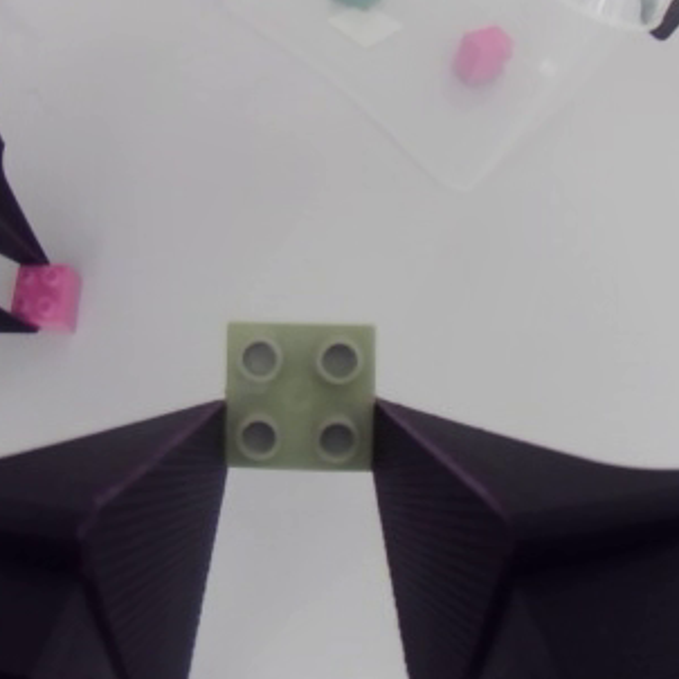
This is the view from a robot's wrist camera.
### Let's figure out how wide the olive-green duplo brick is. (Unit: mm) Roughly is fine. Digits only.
30

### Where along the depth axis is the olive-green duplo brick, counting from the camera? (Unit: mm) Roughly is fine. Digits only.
100

